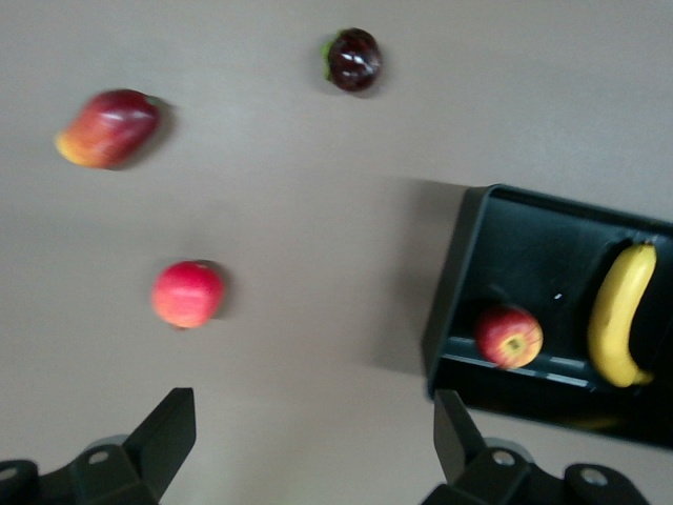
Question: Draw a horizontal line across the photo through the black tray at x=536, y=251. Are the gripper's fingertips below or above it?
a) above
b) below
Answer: b) below

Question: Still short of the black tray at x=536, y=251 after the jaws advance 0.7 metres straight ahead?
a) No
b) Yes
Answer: a) No

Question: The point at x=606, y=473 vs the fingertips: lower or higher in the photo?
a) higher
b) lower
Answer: b) lower

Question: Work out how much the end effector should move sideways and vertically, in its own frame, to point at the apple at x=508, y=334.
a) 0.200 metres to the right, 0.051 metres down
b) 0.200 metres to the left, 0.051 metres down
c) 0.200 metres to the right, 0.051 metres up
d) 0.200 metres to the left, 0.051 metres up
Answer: a) 0.200 metres to the right, 0.051 metres down

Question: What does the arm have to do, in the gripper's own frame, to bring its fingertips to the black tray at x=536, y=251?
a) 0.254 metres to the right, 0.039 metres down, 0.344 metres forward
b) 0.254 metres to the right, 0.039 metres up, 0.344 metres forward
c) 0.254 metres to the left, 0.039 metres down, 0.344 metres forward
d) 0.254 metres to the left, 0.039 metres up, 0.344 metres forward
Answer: b) 0.254 metres to the right, 0.039 metres up, 0.344 metres forward

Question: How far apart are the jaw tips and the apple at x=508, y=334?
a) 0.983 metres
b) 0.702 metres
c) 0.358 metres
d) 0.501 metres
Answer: c) 0.358 metres

